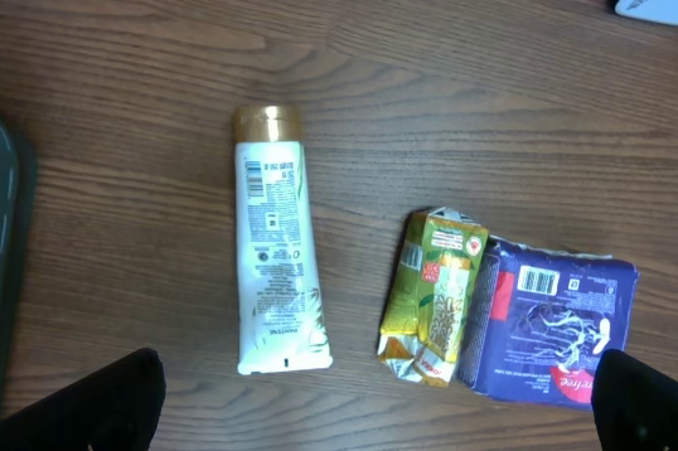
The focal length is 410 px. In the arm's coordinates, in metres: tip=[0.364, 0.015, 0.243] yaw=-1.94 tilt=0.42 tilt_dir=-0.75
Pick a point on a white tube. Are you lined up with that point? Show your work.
White tube: at (284, 335)
Spot straight below the gripper: (320, 246)
Gap right in the image ≈ -0.030 m
Gap up in the image ≈ -0.069 m
Image right, in the arm's axes = (cos(yaw), sin(yaw)) = (cos(-1.94), sin(-1.94)) = (-0.361, -0.933)
Image up, in the arm's axes = (-sin(yaw), cos(yaw)) = (0.933, -0.361)
Move = gap right · image right + gap up · image up = -0.030 · (-0.361, -0.933) + (-0.069) · (0.933, -0.361) = (-0.054, 0.053) m
Goal = tip + move = (0.364, 0.015) + (-0.054, 0.053) = (0.310, 0.068) m
Length of the move = √((-0.054)² + 0.053²) = 0.076 m
Lined up (within 0.02 m)? 0.076 ≥ 0.02, so no
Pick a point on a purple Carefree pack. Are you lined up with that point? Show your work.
Purple Carefree pack: at (552, 296)
Spot straight below the gripper: (320, 246)
Gap right in the image ≈ 0.175 m
Gap up in the image ≈ -0.034 m
Image right, in the arm's axes = (cos(yaw), sin(yaw)) = (cos(-1.94), sin(-1.94)) = (-0.361, -0.933)
Image up, in the arm's axes = (-sin(yaw), cos(yaw)) = (0.933, -0.361)
Move = gap right · image right + gap up · image up = 0.175 · (-0.361, -0.933) + (-0.034) · (0.933, -0.361) = (-0.095, -0.151) m
Goal = tip + move = (0.364, 0.015) + (-0.095, -0.151) = (0.269, -0.136) m
Length of the move = √((-0.095)² + (-0.151)²) = 0.178 m
Lined up (within 0.02 m)? 0.178 ≥ 0.02, so no
